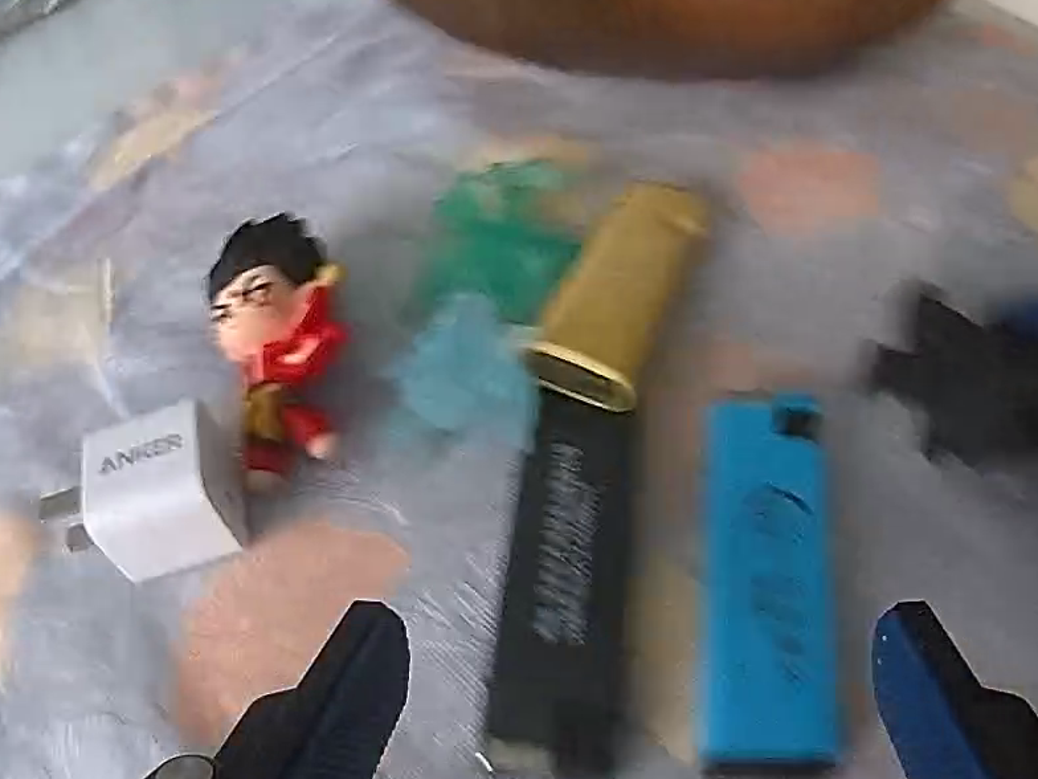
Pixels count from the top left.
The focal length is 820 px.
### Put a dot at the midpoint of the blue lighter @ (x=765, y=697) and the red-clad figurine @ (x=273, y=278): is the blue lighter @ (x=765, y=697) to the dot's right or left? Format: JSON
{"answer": "right"}

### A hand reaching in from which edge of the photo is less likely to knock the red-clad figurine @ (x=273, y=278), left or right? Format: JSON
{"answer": "right"}

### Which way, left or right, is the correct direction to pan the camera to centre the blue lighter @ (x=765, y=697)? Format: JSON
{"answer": "right"}

